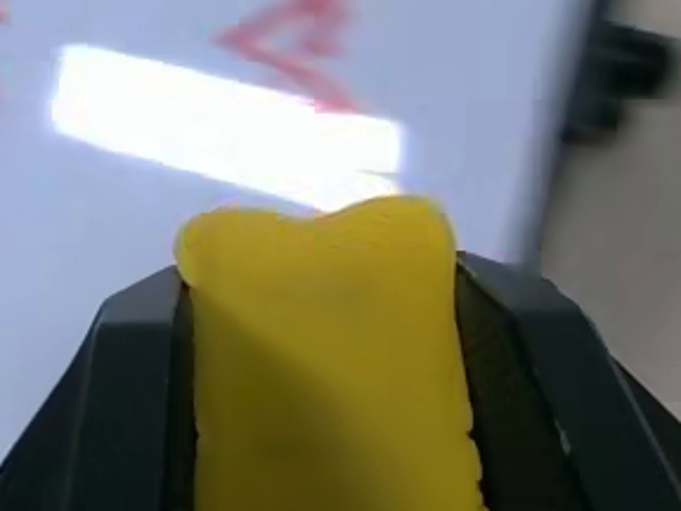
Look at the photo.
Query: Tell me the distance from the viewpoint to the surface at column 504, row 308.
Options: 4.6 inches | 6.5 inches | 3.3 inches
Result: 3.3 inches
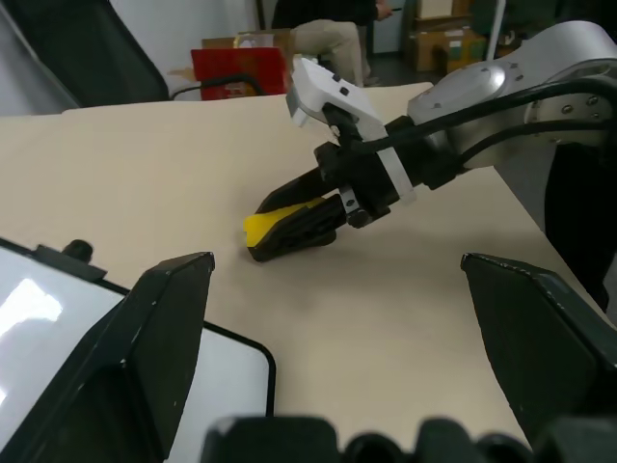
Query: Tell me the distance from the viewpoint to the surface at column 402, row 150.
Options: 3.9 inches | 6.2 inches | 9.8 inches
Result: 9.8 inches
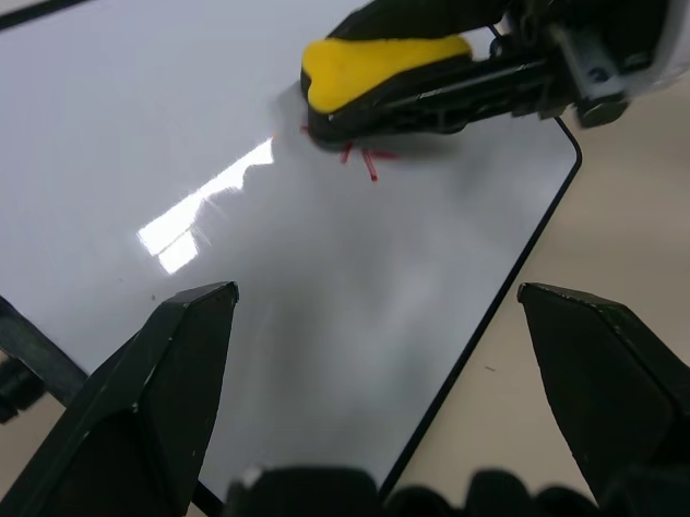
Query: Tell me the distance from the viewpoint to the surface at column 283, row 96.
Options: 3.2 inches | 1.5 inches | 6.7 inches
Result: 6.7 inches
